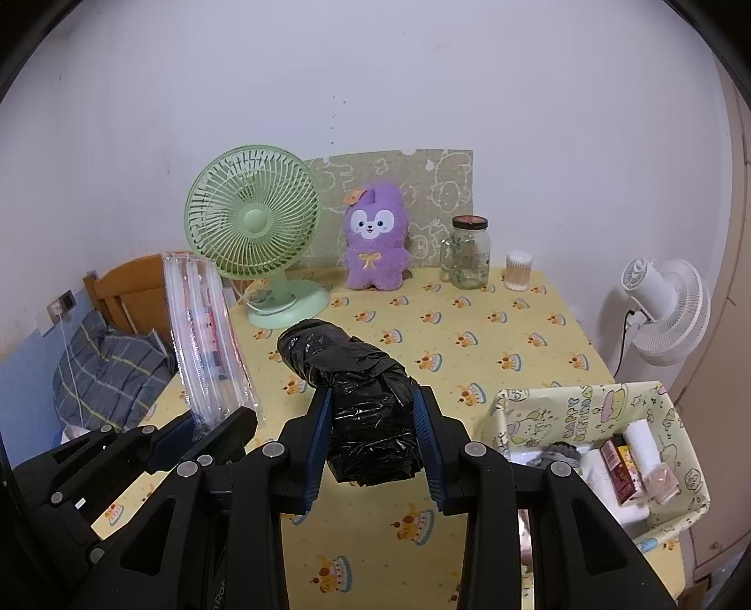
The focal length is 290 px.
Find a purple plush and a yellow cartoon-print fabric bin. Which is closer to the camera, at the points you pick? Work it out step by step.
Purple plush: pixel (376, 259), depth ≈ 56.1 cm
Yellow cartoon-print fabric bin: pixel (522, 420), depth ≈ 21.6 cm
Compare the depths: 21.6 < 56.1
Answer: yellow cartoon-print fabric bin
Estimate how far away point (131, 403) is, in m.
0.63
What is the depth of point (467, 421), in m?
0.31
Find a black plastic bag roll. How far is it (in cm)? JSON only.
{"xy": [374, 443], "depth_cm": 11.5}
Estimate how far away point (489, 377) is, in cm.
36.0
